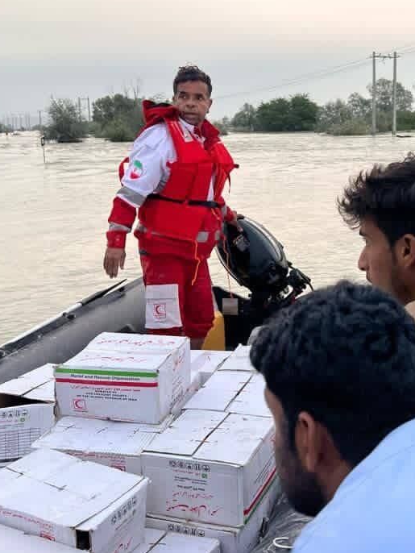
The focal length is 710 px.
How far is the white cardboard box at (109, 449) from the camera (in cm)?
192.3
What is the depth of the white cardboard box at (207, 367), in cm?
249.6
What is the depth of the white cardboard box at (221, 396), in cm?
217.2
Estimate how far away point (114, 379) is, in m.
2.025
